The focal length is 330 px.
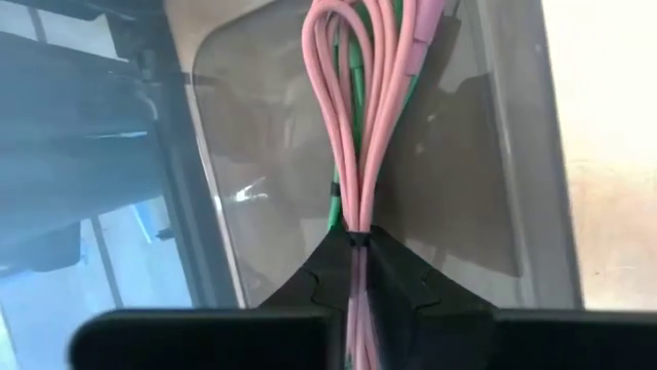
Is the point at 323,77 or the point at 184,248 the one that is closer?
the point at 323,77

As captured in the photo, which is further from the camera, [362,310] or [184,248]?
[184,248]

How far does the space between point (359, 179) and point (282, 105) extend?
56 millimetres

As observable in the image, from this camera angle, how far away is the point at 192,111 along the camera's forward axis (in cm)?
16.1

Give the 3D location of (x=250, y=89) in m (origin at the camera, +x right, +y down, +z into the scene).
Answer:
(-0.033, -0.040, 0.145)

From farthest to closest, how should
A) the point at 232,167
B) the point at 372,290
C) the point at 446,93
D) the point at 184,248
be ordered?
1. the point at 184,248
2. the point at 232,167
3. the point at 446,93
4. the point at 372,290

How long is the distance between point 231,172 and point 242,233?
0.030 meters

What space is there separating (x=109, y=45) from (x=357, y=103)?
0.135 m

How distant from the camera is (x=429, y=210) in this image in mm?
121

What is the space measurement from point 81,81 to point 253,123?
9.6 cm

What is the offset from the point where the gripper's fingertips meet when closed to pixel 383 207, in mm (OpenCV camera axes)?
(11, -9, 19)

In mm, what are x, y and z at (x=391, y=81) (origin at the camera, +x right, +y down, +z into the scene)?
(18, -28, 93)

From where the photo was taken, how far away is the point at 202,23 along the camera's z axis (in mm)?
148

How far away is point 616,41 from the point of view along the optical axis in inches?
3.56

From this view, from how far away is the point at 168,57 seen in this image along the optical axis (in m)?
0.158

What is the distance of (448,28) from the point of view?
0.107 meters

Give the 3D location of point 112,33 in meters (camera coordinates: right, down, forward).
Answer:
(-0.103, -0.072, 0.160)

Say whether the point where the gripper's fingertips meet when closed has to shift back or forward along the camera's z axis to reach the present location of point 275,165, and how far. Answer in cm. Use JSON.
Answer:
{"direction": "forward", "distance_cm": 3.8}

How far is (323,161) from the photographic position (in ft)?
0.443

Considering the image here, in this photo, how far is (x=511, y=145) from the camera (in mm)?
106

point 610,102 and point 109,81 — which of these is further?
point 109,81

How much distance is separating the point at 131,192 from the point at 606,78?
0.666 ft

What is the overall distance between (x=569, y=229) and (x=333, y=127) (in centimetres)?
8.0

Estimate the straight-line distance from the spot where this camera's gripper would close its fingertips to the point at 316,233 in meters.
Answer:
0.037

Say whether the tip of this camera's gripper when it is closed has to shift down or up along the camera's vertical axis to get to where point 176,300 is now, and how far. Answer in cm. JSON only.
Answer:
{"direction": "down", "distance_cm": 4.8}

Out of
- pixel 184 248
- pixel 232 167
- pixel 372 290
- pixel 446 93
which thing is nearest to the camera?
pixel 372 290

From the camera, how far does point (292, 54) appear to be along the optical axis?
0.133 metres
